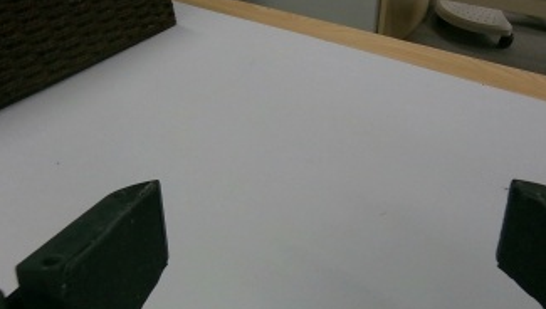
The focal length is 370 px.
From the basket wall at (46,39) to pixel (17,298) it is 0.44 m.
The basket wall at (46,39) sits deeper in the scene than pixel (17,298), by 0.36 m.
The estimated distance from pixel (407,26) to pixel (37,151) is 1.69 m.
